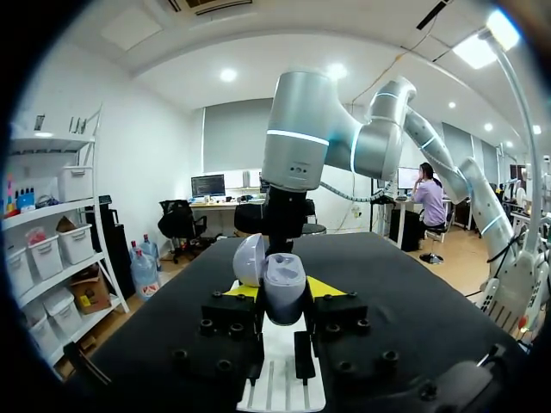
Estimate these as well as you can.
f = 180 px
estimated 3D distance, the earbud case at (283, 288) to the spot at (204, 160): 3.3 meters
closer to viewer the spot at (204, 160) vs the earbud case at (283, 288): The earbud case at (283, 288)
depth gap the spot at (331, 204) vs the spot at (435, 216): 1.4 meters
dist the spot at (435, 216) to the spot at (331, 204): 1.7 meters
sensor-to-spot at (366, 102) distance: 2.6 meters
less depth (the spot at (250, 316) vs the spot at (355, 230)): The spot at (250, 316)
